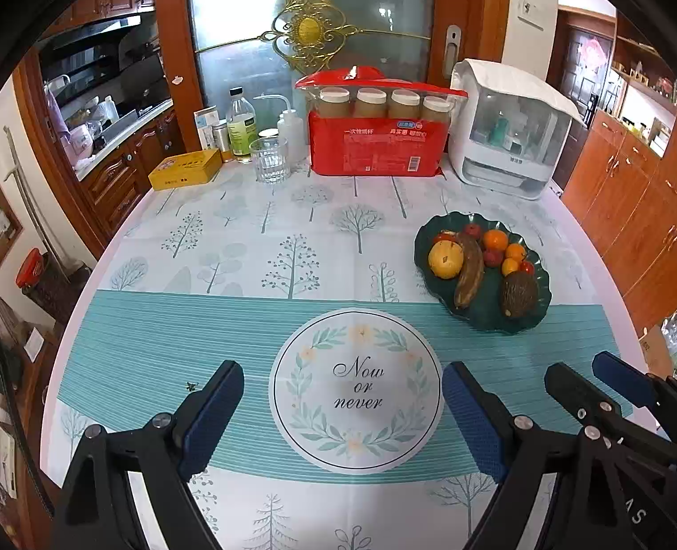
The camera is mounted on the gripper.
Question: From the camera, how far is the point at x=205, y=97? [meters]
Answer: Approximately 0.579 m

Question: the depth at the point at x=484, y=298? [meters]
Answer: Approximately 0.360 m

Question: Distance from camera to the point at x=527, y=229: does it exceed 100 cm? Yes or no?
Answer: No

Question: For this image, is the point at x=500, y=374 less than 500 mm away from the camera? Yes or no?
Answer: Yes

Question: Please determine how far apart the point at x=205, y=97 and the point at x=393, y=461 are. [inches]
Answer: Approximately 34.9 in

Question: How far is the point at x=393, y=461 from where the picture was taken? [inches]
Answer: Approximately 9.3 in

